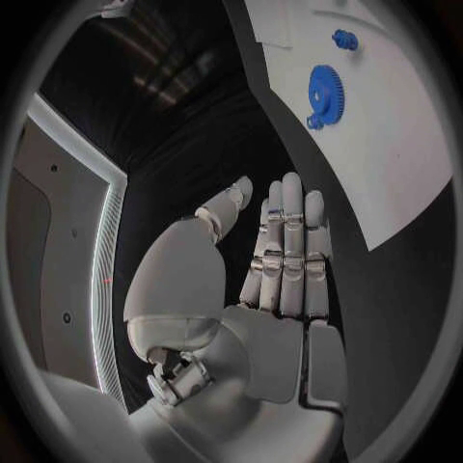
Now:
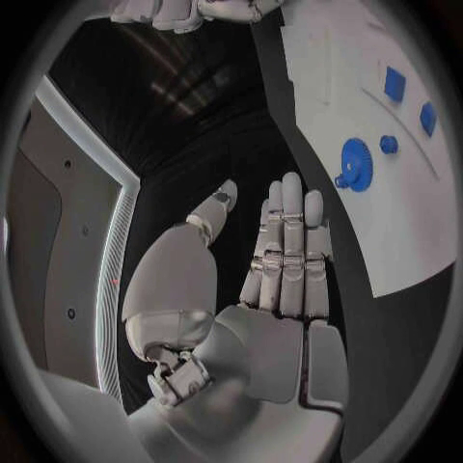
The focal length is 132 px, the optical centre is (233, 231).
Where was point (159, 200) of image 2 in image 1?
[146, 192]
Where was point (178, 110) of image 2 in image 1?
[161, 100]
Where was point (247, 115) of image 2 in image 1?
[231, 98]
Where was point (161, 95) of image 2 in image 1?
[143, 88]
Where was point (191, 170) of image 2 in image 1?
[176, 158]
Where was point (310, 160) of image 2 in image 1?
[287, 121]
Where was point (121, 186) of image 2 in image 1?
[108, 184]
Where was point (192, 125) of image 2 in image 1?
[175, 114]
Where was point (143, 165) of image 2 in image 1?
[129, 160]
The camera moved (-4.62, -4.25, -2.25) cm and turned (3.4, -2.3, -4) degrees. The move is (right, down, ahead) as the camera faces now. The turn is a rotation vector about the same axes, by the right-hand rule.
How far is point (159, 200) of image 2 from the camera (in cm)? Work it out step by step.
Match in image 1: (146, 192)
Lens distortion: too large to triangulate
Depth by eye ≈ 113.8 cm
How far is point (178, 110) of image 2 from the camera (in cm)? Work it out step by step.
Match in image 1: (161, 100)
Lens distortion: too large to triangulate
Depth by eye ≈ 94.3 cm
